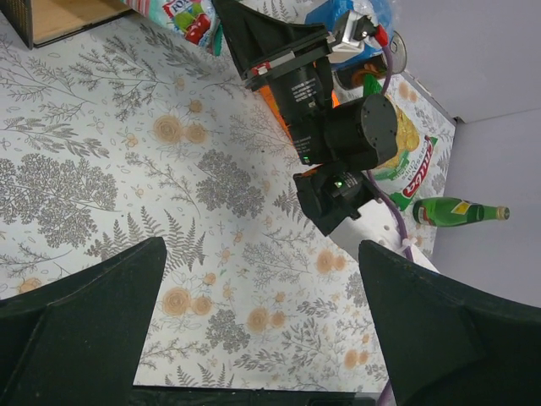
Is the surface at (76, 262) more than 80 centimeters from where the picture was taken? no
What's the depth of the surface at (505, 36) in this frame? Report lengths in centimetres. 63.1
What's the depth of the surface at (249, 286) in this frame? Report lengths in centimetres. 53.1
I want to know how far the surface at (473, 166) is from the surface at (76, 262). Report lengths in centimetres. 94.8
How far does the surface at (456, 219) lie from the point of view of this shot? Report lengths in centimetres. 71.7
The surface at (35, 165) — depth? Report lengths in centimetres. 36.8
